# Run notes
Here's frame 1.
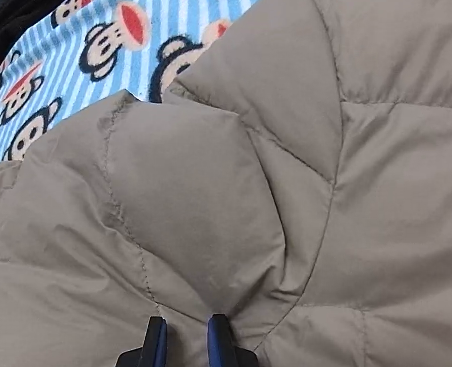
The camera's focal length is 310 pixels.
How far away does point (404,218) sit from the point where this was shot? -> about 0.081 metres
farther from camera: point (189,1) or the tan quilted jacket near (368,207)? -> point (189,1)
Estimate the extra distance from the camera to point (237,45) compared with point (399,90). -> about 0.035 metres
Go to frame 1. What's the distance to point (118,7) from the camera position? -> about 0.239 metres
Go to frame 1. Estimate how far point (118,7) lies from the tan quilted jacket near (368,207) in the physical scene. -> about 0.263 metres
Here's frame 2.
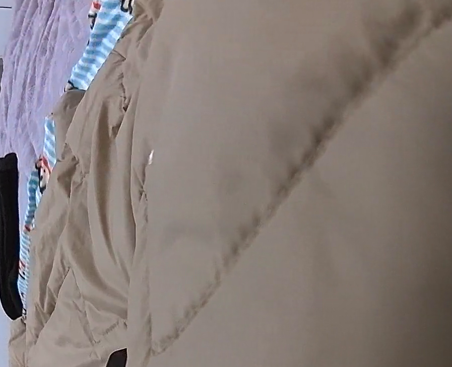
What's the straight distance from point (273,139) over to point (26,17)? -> about 1.064 metres
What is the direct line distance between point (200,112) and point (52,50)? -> about 0.628 metres
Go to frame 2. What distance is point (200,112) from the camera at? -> about 0.085 metres
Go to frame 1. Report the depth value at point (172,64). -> about 0.187 metres
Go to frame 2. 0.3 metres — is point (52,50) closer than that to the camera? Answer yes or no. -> no
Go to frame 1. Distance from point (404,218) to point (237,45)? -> about 0.095 metres
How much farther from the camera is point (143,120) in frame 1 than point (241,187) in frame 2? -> 0.052 metres
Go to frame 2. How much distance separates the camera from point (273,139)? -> about 0.066 metres
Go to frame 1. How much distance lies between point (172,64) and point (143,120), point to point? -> about 0.080 metres
